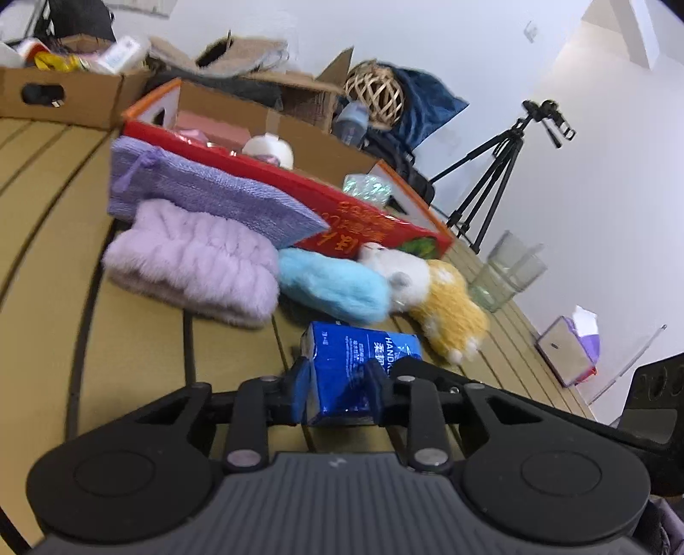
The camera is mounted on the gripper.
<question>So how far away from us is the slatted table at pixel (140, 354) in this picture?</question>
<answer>13.6 centimeters</answer>
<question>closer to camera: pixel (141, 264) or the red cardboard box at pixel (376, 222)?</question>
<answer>pixel (141, 264)</answer>
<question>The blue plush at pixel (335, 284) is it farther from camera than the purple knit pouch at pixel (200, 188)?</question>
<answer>yes</answer>
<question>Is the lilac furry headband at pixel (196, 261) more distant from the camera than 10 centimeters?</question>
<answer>yes</answer>
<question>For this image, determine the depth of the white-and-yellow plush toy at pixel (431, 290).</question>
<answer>27.0 centimeters</answer>
